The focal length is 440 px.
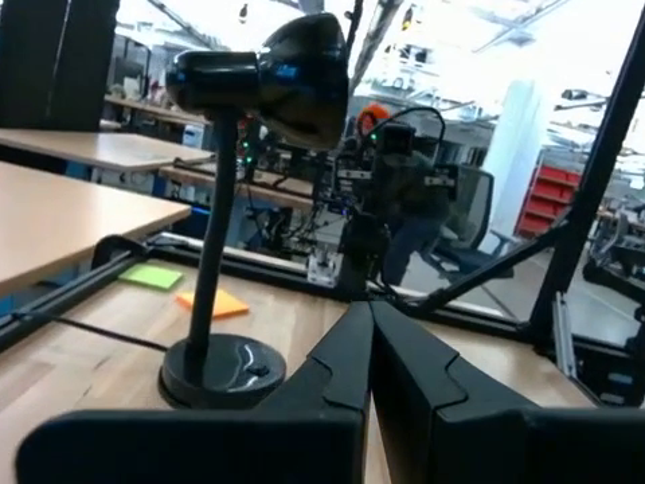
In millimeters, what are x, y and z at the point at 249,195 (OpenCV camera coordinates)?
(-368, -233, 2207)

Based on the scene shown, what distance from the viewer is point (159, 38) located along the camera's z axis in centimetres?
503.0

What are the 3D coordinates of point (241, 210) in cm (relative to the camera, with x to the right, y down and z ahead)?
(-43.0, -16.7, 232.4)

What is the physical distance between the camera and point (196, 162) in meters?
2.552

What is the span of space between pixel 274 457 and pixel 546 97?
5.651 m

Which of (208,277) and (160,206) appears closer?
(208,277)

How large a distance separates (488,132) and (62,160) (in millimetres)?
4663

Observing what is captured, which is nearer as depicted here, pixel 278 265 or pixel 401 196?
pixel 401 196

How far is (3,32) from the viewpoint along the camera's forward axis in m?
2.029

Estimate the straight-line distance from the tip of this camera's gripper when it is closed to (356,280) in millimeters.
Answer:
674

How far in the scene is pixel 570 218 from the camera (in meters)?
0.739

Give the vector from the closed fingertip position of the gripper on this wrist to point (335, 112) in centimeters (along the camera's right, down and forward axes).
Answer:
(-0.1, -14.0, 29.5)

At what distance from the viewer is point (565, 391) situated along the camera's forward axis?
2.064 ft

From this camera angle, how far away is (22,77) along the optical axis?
219.4 cm

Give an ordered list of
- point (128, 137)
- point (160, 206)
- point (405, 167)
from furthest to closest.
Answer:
point (128, 137), point (160, 206), point (405, 167)

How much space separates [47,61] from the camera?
233.2cm

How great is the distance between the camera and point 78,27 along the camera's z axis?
249.2cm

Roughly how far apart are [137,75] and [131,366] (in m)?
4.949

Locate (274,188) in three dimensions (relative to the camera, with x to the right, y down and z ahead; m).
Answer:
(-0.248, -0.277, 2.290)

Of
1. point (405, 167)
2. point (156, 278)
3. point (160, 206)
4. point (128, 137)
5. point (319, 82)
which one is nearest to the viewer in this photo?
point (319, 82)

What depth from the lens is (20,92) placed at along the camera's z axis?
220.6 cm

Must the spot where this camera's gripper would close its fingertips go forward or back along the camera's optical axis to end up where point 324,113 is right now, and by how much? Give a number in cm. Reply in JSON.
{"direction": "forward", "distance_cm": 29.5}

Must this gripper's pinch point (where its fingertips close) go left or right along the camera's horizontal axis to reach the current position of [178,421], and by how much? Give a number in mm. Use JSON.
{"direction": "left", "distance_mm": 25}

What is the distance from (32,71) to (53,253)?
6.649ft

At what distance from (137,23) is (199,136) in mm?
2011

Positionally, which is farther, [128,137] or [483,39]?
[483,39]

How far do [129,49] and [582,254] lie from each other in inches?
199.31
